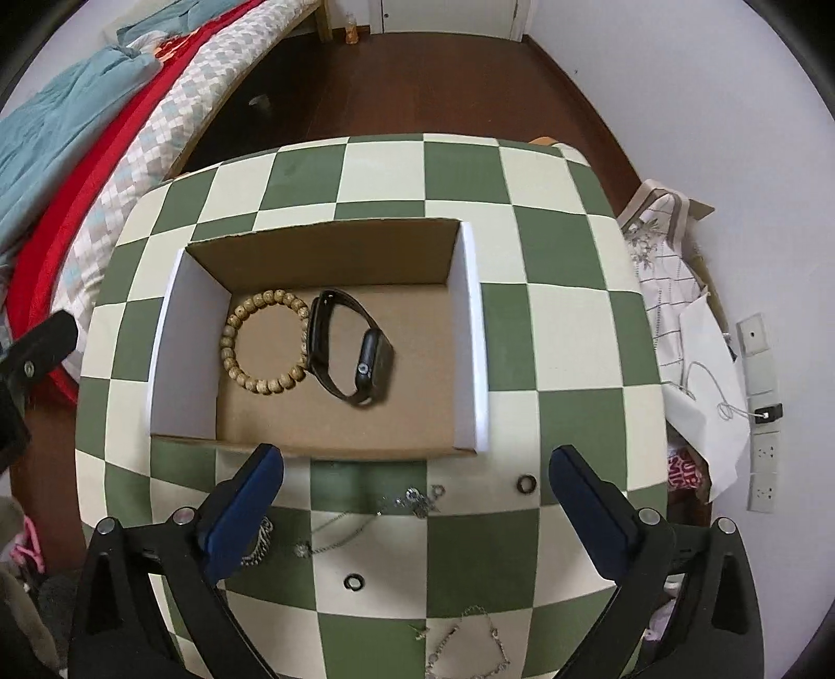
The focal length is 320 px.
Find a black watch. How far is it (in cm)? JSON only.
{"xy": [372, 373], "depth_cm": 17.8}
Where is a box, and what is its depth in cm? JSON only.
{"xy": [410, 272], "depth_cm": 21.0}
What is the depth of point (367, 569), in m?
0.176
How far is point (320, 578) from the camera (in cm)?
17.2
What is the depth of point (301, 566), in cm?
17.4
